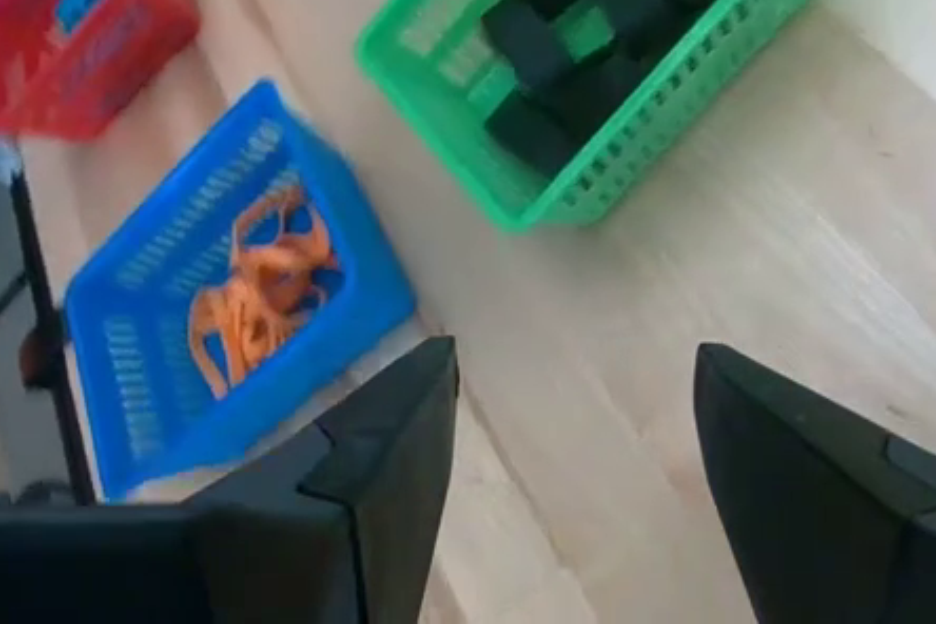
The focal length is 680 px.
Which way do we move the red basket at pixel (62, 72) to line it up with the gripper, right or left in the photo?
Right.
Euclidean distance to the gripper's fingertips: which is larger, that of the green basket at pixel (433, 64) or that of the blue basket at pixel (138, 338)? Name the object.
The blue basket.
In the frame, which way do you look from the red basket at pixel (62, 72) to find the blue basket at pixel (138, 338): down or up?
Down.
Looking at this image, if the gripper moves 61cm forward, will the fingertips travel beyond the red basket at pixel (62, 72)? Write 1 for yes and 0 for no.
1
